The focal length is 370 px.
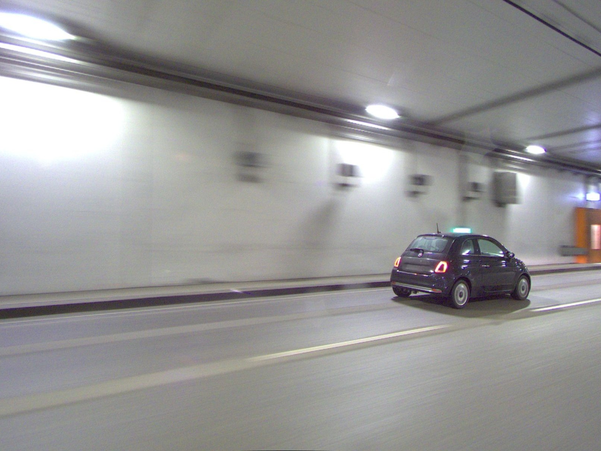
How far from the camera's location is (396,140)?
12401 mm

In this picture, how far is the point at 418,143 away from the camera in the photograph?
42.4 feet

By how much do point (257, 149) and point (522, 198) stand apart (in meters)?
13.1

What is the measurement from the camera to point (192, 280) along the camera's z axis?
8.12m

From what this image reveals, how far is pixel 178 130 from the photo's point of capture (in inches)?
334

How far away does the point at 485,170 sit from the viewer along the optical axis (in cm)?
1505

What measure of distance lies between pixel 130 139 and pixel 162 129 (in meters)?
0.72

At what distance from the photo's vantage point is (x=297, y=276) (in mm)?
8999

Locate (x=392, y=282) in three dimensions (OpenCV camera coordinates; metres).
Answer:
(1.76, 1.04, 7.15)

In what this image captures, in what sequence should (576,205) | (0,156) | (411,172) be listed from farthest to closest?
(576,205) → (411,172) → (0,156)

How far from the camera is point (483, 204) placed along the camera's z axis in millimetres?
15004

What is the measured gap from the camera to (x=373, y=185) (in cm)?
1184

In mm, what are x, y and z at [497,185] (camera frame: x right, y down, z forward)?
(7917, -1557, 15187)

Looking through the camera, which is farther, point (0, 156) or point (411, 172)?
point (411, 172)

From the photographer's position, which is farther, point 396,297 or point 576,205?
point 576,205

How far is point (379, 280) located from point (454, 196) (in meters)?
8.15

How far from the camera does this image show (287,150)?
397 inches

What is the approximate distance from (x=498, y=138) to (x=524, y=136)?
907 millimetres

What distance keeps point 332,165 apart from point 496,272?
199 inches

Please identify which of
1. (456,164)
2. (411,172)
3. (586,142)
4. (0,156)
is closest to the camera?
(0,156)

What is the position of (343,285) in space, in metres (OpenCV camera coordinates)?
(1.01, 1.36, 8.76)

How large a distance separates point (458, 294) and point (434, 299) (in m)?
1.48

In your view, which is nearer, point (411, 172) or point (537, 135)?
point (411, 172)
